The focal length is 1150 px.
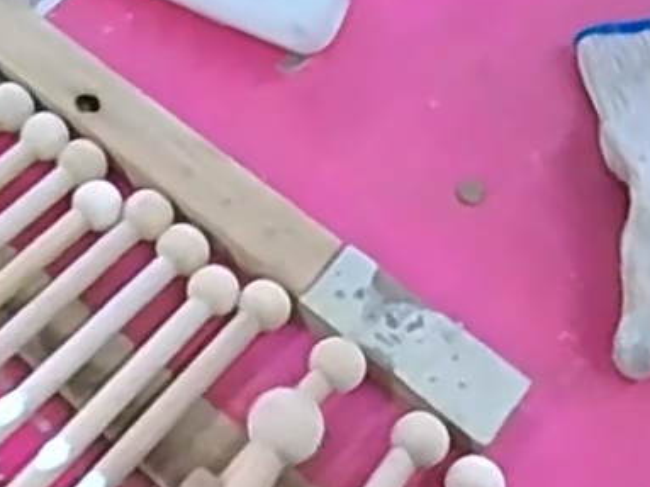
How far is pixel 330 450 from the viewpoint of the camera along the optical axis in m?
0.415

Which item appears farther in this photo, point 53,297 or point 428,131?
point 428,131

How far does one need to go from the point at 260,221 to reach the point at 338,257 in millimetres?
32

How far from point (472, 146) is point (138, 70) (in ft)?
0.466

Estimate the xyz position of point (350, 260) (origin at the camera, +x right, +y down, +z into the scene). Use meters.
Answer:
(0.009, 0.006, 0.433)

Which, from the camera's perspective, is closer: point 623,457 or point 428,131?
point 623,457

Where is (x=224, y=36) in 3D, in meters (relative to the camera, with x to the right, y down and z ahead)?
(-0.043, -0.088, 0.487)

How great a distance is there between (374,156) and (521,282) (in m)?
0.077

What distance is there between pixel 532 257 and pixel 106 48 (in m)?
0.194

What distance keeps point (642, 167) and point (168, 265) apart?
7.08 inches

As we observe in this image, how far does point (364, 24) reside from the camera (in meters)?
0.494

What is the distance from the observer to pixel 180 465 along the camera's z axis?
1.312 feet

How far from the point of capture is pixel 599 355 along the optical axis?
0.443 meters

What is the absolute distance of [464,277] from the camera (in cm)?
45.7

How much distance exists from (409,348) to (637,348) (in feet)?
0.265

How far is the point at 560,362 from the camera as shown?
1.450 ft

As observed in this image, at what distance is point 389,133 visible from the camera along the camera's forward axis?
0.481 m

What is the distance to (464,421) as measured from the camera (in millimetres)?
410

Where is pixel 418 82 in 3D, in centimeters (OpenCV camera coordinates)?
(3.8, -6.7, 48.9)

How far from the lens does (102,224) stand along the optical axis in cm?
42.6
